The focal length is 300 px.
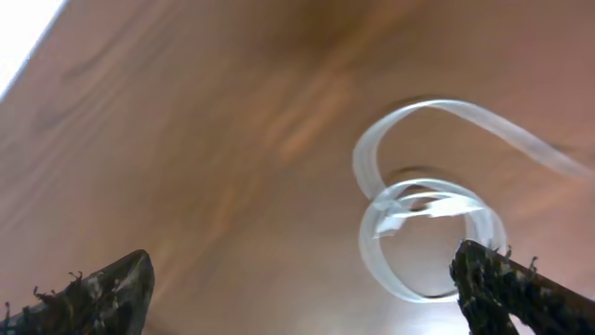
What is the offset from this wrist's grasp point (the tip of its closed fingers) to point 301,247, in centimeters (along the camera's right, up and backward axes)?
(0.7, -4.2, -19.4)

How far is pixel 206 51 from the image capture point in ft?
1.039

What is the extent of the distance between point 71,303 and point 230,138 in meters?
0.253

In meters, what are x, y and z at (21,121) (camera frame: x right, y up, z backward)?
(-0.357, 0.059, -0.391)

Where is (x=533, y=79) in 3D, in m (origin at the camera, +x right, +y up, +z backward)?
(0.189, 0.069, -0.237)

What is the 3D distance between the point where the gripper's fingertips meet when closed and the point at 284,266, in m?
0.209

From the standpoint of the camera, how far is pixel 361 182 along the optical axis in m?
0.274

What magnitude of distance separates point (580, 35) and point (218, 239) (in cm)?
35.6

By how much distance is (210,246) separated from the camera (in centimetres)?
31.5

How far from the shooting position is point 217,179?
31.3 centimetres

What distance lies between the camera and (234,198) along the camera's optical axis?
30.8 centimetres

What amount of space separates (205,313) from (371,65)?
298 mm

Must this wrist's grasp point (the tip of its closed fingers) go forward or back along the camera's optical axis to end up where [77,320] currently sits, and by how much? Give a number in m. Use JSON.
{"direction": "back", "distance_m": 0.030}

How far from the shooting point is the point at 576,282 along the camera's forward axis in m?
0.230

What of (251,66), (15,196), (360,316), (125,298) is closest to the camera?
(125,298)

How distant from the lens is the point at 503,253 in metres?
0.243

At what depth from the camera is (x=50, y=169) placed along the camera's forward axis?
377mm

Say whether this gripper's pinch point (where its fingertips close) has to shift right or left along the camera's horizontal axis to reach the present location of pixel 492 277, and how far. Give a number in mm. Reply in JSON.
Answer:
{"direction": "right", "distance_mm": 50}

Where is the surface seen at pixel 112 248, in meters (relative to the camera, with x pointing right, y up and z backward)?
(-0.213, -0.097, -0.350)

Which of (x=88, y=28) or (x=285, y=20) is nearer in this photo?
(x=285, y=20)

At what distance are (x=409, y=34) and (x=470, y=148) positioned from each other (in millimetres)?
111

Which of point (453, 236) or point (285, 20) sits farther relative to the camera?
point (285, 20)

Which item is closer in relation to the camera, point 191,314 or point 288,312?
point 288,312

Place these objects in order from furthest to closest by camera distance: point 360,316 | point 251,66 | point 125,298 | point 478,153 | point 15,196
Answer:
point 15,196 > point 251,66 > point 360,316 > point 478,153 > point 125,298

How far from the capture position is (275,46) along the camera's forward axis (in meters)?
0.296

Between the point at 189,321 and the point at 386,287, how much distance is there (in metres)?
0.211

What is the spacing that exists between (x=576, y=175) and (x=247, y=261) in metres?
0.288
